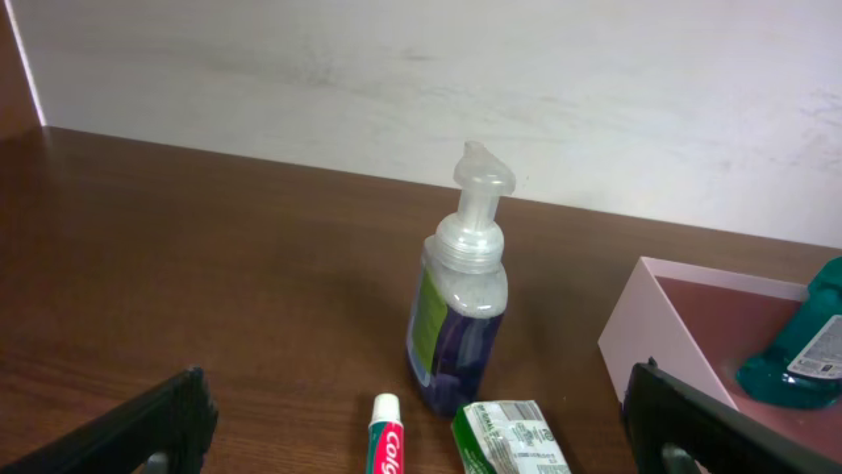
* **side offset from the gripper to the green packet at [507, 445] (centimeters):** right by 4.8
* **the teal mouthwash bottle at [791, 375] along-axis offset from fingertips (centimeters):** 17.3
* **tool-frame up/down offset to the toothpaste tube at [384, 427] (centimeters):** down by 13.7
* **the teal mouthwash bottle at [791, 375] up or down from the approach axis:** down
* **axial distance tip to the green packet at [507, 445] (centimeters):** 9.1
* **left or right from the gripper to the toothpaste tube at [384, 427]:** left
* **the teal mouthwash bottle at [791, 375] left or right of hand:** right
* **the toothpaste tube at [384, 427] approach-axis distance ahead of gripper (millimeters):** 105
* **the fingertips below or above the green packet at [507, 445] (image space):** above
